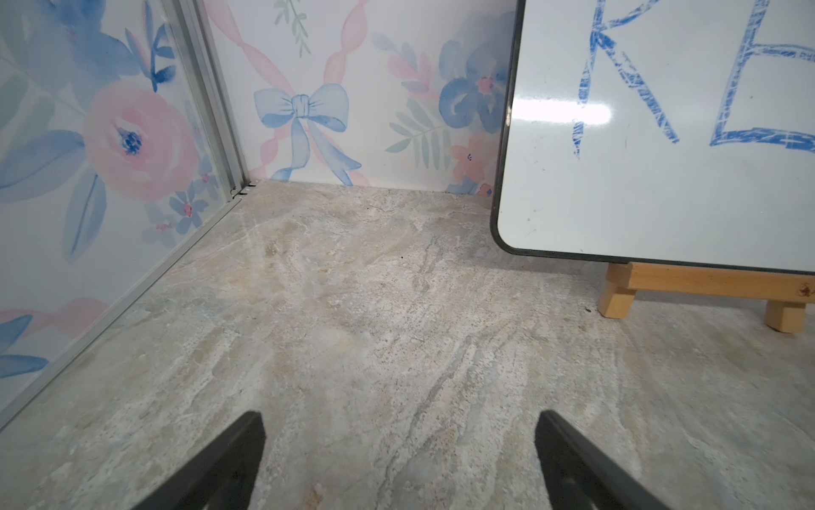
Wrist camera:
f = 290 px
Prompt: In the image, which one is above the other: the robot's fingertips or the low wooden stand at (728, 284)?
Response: The low wooden stand at (728, 284).

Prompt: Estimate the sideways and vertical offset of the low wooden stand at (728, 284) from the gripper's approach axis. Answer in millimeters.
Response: Right by 257 millimetres; down by 30 millimetres.

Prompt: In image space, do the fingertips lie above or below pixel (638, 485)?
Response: Above.

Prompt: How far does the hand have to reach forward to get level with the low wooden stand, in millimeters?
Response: 129 millimetres.

